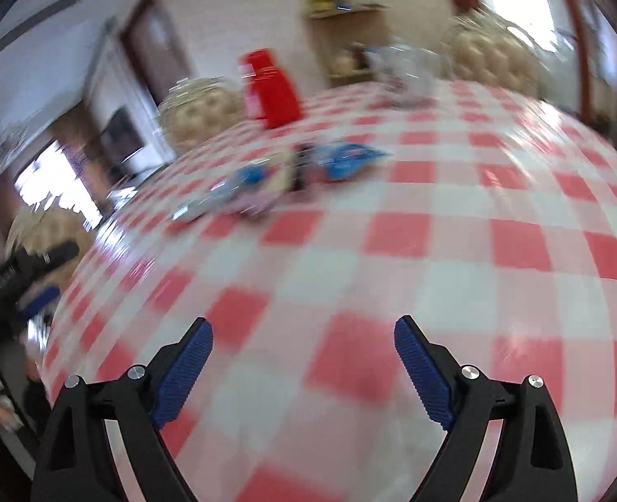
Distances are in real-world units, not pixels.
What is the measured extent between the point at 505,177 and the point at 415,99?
34.0 cm

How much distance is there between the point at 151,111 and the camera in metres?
2.027

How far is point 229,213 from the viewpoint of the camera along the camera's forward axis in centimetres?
34.1

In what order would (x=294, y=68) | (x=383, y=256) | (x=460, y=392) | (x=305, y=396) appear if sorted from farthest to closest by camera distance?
(x=294, y=68) → (x=383, y=256) → (x=305, y=396) → (x=460, y=392)

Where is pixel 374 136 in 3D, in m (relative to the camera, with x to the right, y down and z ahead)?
(0.112, -0.194, 0.391)

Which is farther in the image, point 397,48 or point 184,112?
point 184,112

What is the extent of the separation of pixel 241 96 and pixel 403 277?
58.93 inches

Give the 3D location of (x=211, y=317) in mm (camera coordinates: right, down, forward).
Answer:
(-85, 58, 207)

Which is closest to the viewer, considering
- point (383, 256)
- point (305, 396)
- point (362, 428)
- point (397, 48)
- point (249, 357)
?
point (362, 428)

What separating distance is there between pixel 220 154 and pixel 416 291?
2.042 ft

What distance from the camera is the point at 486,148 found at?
26.9 centimetres

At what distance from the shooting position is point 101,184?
3.545m

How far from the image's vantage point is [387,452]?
9.7 cm

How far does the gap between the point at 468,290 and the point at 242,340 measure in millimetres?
169

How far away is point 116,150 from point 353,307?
16.037 ft

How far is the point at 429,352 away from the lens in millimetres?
80

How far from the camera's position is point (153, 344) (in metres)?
0.202

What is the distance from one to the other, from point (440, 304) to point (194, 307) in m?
0.211

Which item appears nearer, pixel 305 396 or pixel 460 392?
pixel 460 392

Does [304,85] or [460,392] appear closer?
[460,392]

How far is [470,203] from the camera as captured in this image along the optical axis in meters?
0.208

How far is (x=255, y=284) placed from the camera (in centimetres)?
22.1

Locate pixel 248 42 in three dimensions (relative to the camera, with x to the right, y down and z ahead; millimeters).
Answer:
(-334, -1196, 1064)
